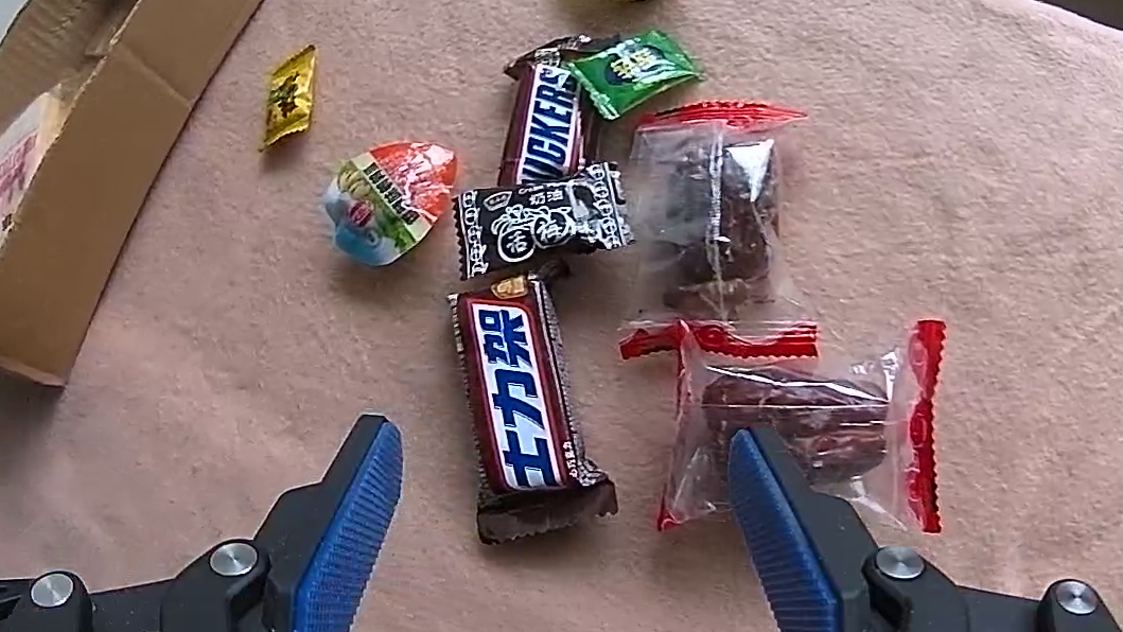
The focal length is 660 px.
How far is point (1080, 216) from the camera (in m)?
0.163
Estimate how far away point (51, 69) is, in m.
0.308
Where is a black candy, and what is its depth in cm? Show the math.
Position in the image: (546, 227)
Endpoints: (458, 235), (625, 202)
Size in pixels = sqrt((625 - 458)^2 + (235 - 202)^2) = 170 px
Actual size ≈ 5.0 cm
Depth = focal length * actual size / size in pixels = 660 * 5.0 / 170 = 19.4 cm
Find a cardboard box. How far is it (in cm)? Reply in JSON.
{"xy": [80, 116], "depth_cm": 21.0}
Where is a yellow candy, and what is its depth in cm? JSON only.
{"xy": [288, 94], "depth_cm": 24.6}
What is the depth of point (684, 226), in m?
0.172
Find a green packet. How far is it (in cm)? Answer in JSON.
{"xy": [633, 70], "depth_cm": 20.3}
